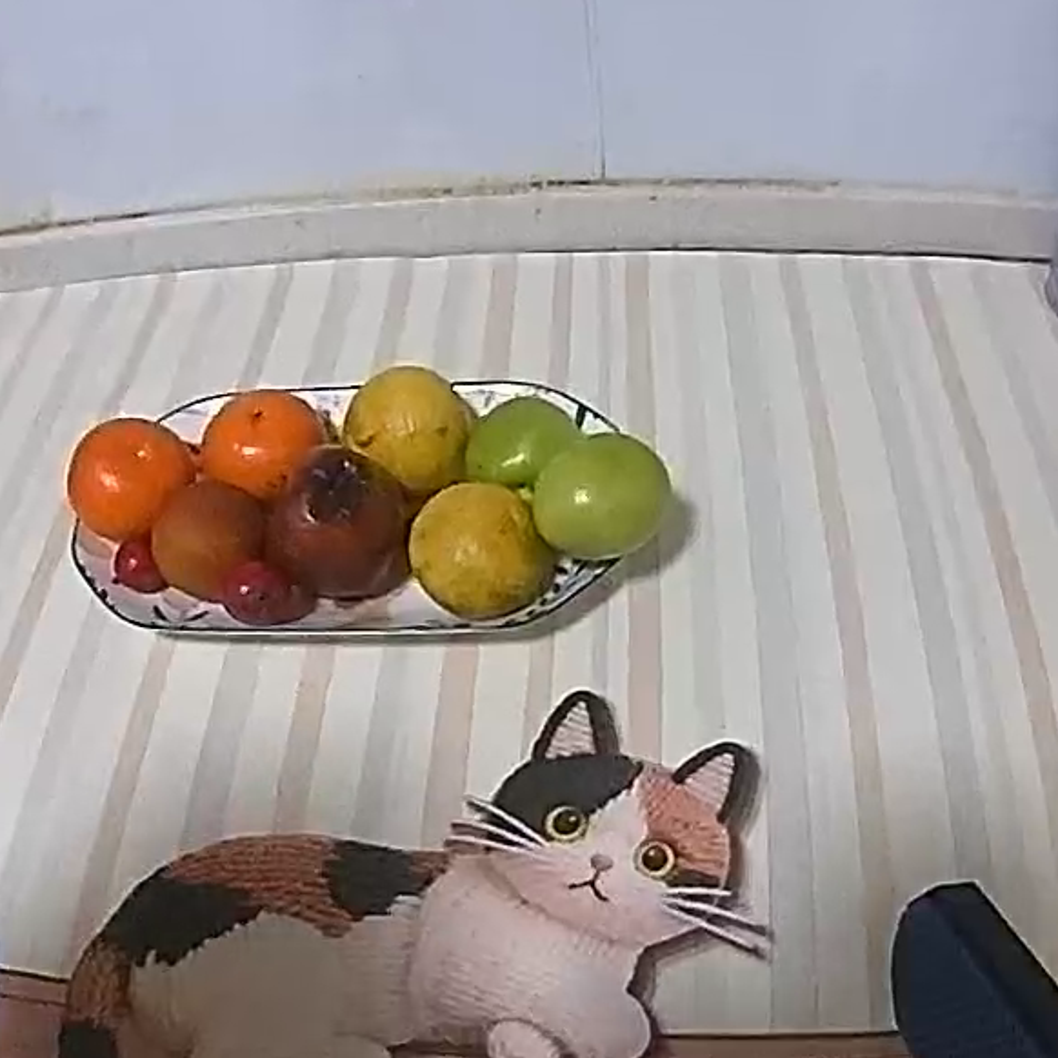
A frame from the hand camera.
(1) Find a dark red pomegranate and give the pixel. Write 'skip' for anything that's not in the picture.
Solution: (337, 522)
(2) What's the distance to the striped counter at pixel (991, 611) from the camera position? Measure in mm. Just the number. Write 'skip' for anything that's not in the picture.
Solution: 478
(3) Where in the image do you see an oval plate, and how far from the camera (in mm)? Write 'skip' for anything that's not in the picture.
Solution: (538, 611), 484 millimetres
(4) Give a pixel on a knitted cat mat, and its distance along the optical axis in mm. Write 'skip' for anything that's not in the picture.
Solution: (426, 940), 419 millimetres
